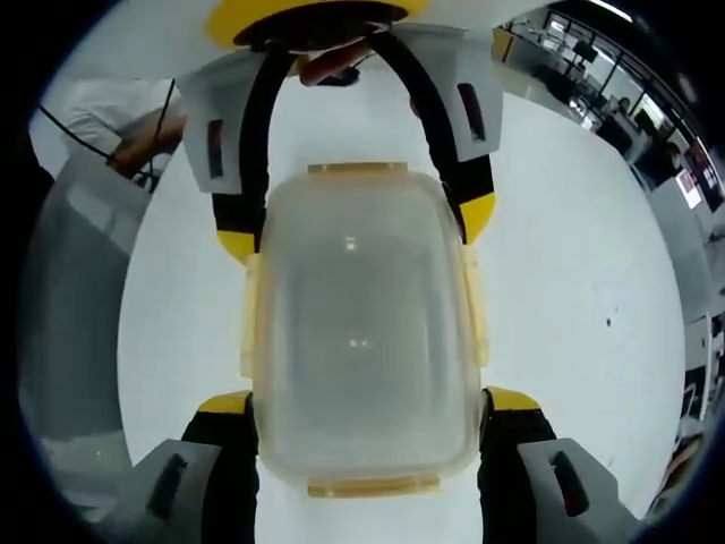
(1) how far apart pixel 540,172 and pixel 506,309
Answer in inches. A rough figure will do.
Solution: I get 9 in.
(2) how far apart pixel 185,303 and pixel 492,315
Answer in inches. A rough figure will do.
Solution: I get 11 in.
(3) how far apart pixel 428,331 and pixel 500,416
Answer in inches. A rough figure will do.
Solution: I get 3 in.
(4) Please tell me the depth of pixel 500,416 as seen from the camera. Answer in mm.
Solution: Maybe 74 mm.
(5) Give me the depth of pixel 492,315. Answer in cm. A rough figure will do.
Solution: It's 18 cm away.
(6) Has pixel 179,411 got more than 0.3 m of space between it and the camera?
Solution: no
